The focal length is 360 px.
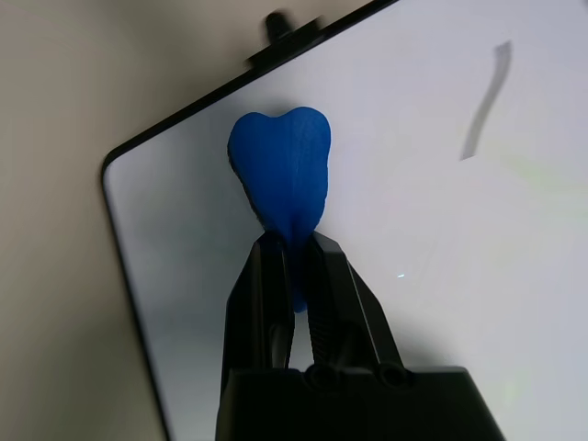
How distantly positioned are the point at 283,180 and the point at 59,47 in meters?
0.186

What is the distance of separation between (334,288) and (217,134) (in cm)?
10.6

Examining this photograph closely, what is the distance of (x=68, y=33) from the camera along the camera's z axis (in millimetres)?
218

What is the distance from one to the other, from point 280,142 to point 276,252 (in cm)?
4.5

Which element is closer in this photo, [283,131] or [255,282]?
[255,282]

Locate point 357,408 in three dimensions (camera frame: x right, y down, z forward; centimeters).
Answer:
(1.2, 3.3, 6.3)

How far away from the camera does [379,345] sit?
0.082 meters

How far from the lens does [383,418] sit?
0.203 ft

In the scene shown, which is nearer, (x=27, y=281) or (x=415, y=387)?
(x=415, y=387)

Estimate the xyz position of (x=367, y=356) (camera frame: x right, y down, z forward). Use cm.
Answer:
(1.8, 3.1, 8.2)

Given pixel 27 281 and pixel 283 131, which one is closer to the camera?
pixel 283 131

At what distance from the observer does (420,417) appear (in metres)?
0.063

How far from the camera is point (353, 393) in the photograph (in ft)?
0.214

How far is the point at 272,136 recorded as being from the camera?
0.438 feet

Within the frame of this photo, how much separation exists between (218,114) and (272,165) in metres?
0.055

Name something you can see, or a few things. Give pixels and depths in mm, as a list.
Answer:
- blue eraser [280, 170]: 135 mm

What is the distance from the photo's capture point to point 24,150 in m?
0.218

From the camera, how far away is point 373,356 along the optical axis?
0.080 m
